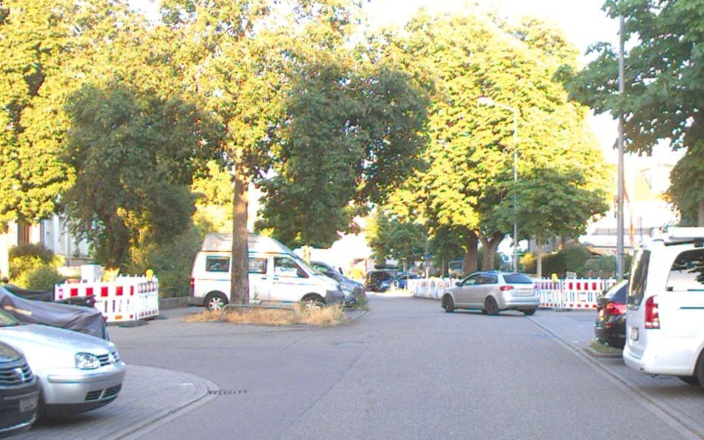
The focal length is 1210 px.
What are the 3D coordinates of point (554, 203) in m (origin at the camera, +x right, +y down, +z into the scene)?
(8.63, -0.68, 51.43)

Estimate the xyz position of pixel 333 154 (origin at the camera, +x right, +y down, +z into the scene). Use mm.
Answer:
(-455, -1592, 31546)

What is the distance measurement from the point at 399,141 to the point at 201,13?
7.83 m

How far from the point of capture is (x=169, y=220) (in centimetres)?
4640

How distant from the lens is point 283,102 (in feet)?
102

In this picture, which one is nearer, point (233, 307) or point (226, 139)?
point (226, 139)

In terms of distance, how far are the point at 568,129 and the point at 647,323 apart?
52.3 meters

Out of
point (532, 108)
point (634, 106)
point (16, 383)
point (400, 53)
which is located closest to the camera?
point (16, 383)

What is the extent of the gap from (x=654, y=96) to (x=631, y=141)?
13.1 ft

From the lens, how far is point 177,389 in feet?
54.1

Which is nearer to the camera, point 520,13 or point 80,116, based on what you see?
point 80,116

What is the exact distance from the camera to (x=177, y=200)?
46.7 meters

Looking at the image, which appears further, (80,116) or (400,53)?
(400,53)

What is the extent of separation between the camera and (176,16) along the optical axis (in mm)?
37338

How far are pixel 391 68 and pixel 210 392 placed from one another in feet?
58.3

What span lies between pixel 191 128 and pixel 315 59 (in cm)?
642

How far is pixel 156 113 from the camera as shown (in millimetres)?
34047

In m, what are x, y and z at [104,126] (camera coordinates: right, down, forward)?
(-6.15, -2.22, 31.41)

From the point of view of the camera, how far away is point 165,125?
3228cm

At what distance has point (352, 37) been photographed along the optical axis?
3638 cm

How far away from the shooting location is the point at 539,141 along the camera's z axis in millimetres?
53861

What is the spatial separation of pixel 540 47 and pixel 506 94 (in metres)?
7.62

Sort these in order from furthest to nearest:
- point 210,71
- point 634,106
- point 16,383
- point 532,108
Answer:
1. point 532,108
2. point 210,71
3. point 634,106
4. point 16,383
